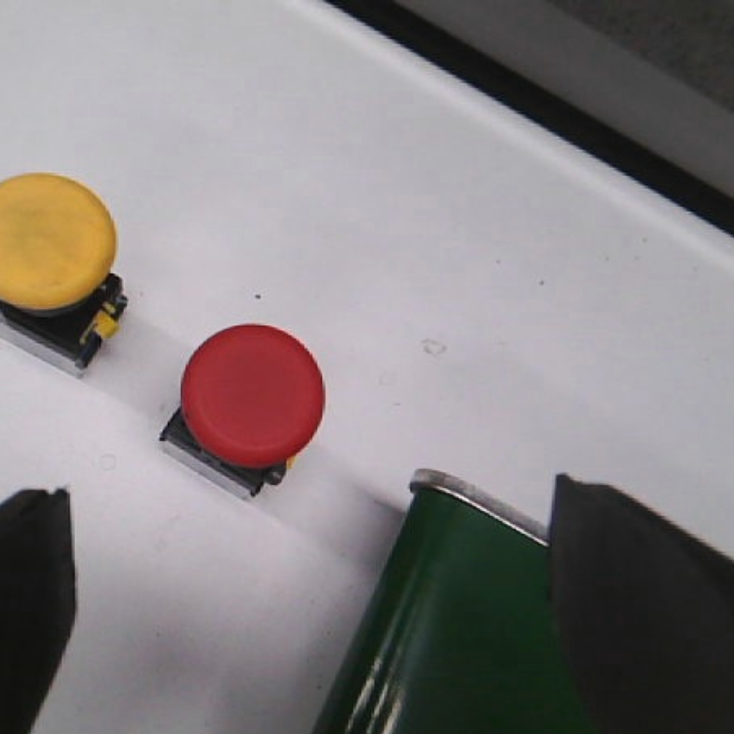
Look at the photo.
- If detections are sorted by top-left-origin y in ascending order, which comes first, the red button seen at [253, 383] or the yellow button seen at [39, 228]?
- the yellow button
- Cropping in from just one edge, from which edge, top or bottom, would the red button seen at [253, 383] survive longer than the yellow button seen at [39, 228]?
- top
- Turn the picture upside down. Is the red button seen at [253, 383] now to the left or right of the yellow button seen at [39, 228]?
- left
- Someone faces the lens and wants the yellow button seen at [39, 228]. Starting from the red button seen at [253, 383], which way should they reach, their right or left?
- right
